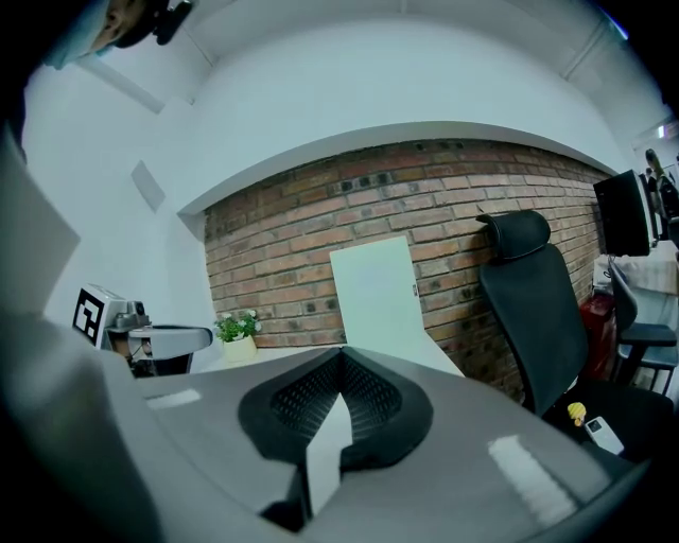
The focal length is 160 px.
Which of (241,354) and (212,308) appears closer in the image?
(241,354)

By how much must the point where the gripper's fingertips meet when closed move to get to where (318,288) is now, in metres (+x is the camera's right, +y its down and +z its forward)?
(-0.077, 0.021, 0.451)

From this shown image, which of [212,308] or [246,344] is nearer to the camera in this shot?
[246,344]

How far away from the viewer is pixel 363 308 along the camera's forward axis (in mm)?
469

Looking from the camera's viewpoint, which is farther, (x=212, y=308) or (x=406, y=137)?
(x=212, y=308)

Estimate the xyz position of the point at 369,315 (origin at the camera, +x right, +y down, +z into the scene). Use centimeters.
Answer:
(8.1, 14.3, 46.6)

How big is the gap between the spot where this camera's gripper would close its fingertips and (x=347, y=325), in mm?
391

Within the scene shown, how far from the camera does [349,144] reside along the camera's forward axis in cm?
46.0

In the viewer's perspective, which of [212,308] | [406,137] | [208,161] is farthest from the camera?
[212,308]

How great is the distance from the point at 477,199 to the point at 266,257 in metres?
0.843

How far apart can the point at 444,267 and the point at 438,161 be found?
0.407 m

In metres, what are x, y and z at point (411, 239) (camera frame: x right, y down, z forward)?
(0.231, -0.097, 0.514)

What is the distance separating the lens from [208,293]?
2.062 ft

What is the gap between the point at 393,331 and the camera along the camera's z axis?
456 mm

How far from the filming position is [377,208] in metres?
0.532

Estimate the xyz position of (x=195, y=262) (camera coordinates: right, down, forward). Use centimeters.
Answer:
(-68.3, -2.5, 59.2)

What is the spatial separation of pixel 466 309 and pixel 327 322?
499 millimetres

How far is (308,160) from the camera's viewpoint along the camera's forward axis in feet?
1.655

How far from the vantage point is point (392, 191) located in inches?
20.60

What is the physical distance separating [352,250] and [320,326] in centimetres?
29.3

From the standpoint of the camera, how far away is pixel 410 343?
17.56 inches

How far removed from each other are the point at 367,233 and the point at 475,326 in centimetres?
52.3

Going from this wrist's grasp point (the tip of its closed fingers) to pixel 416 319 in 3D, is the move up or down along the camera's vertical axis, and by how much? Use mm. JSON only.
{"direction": "down", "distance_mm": 104}

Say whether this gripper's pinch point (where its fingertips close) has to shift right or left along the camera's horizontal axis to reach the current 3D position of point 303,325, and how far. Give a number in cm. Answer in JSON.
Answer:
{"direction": "left", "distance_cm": 13.6}

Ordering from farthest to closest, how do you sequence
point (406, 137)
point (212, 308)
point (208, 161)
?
point (212, 308)
point (208, 161)
point (406, 137)

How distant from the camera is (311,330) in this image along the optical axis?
0.560m

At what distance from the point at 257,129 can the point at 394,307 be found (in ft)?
2.577
